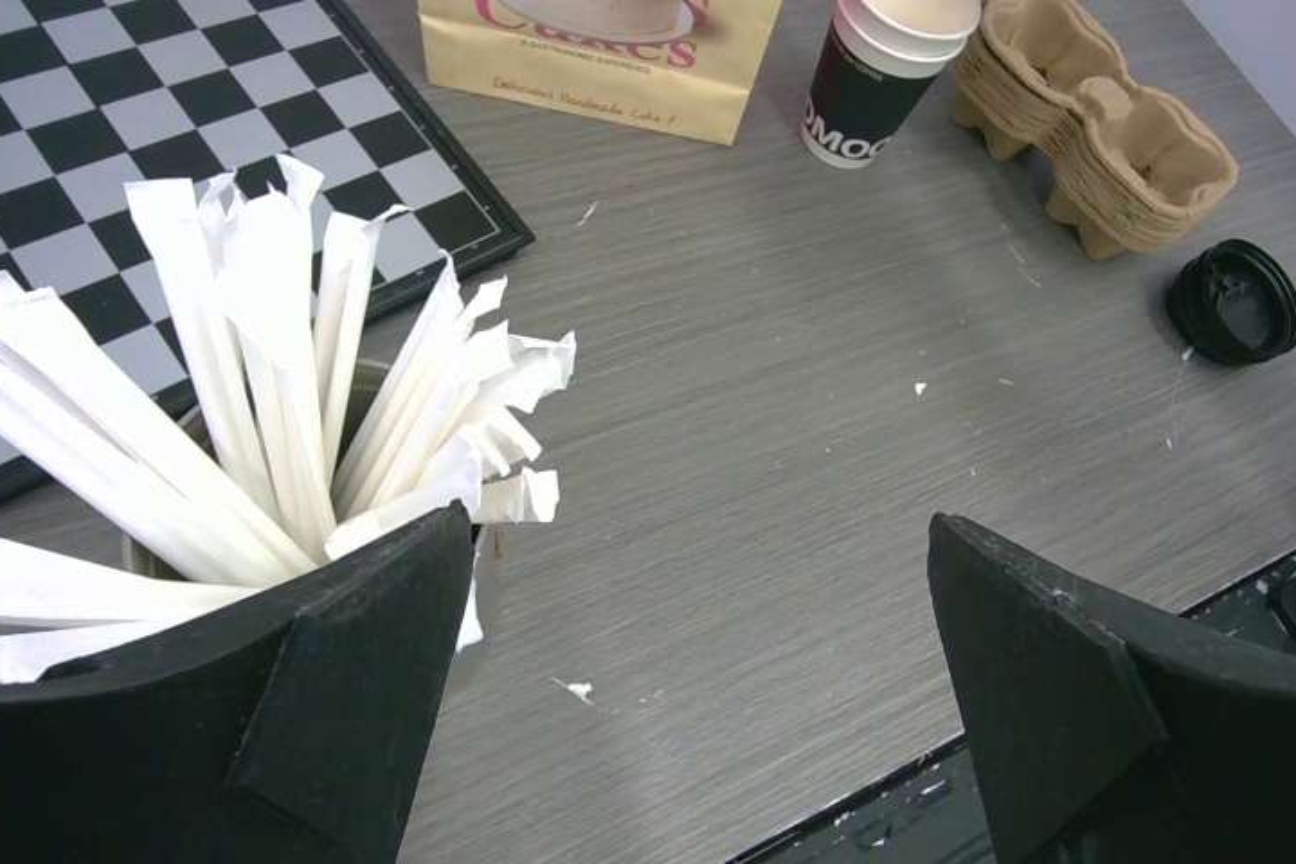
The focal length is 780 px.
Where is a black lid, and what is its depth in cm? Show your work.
Pixel: (1233, 301)
Edges: (1200, 255), (1270, 359)
Apparent span = √((1270 − 1200)² + (359 − 255)²) = 125 px
True span ≈ 9.0 cm
Distance from the camera = focal length × true span / apparent span = 780 × 9.0 / 125 = 56.2 cm
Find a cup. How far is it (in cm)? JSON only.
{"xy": [893, 36], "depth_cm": 45.5}
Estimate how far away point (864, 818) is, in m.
0.386
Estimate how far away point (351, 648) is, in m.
0.101
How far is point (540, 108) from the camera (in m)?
0.527
